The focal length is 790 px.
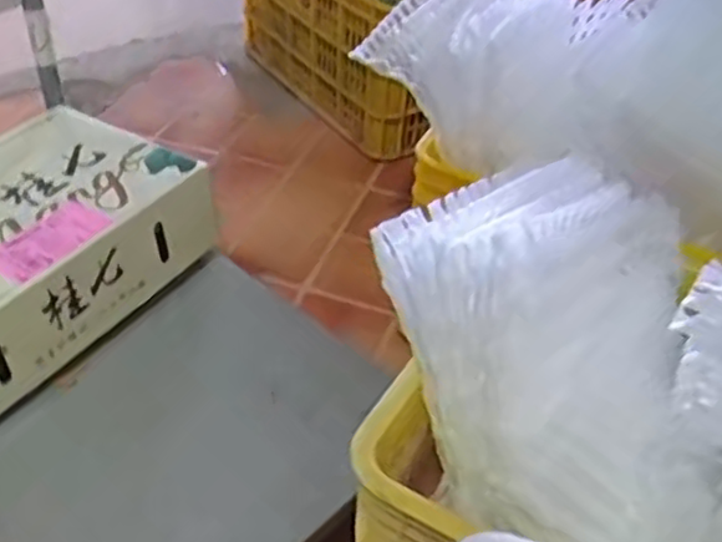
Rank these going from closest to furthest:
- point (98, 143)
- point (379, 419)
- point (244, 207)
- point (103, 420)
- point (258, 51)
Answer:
point (379, 419) < point (103, 420) < point (98, 143) < point (244, 207) < point (258, 51)

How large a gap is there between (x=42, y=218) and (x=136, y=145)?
0.16 m

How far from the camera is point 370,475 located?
611mm

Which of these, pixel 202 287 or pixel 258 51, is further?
pixel 258 51

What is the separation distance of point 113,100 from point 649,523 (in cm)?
135.1

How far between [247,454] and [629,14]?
665 mm

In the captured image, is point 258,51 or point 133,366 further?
point 258,51

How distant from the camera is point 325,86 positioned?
1499mm

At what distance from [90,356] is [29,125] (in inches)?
13.64

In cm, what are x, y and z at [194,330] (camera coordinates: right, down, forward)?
(-18.5, 6.7, 86.5)

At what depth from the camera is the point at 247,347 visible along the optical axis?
0.87 meters

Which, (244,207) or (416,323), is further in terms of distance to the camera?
(244,207)

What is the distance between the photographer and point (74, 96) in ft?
5.26

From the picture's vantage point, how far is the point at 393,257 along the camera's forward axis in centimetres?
64.8

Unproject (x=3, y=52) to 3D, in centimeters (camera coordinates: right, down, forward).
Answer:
(-67.7, -41.3, 142.8)

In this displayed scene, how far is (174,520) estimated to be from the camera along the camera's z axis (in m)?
0.86

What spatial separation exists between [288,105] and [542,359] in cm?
110.6

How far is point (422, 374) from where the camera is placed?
2.174ft

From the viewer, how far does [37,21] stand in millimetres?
967

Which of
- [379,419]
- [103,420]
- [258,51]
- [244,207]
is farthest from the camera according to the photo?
[258,51]

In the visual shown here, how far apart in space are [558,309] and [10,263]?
54.8cm

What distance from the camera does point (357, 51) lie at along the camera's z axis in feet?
3.24

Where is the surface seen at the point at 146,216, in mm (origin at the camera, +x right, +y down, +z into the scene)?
(-243, -62, 873)
